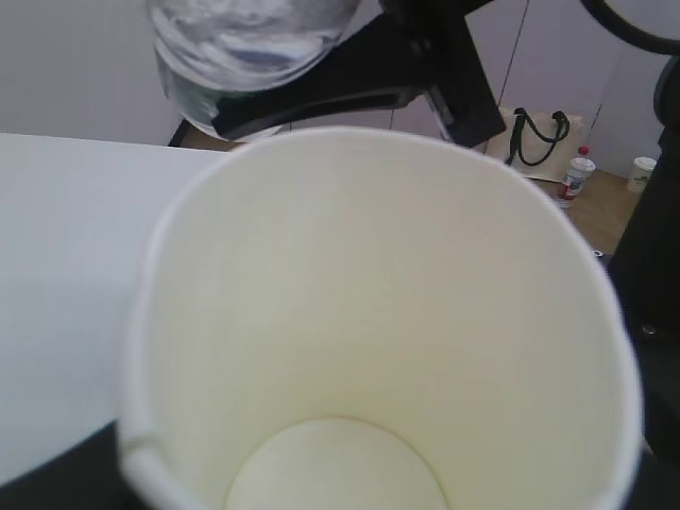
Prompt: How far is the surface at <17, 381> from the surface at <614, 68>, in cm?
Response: I'd say 219.7 cm.

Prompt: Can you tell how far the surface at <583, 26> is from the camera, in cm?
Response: Somewhere near 189.1 cm.

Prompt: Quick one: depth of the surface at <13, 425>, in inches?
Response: Approximately 10.0 in.

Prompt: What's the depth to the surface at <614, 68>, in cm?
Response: Depth: 197.6 cm.

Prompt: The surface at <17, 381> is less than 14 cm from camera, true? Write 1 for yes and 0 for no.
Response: 0

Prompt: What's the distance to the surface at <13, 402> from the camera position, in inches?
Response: Close to 10.4 in.

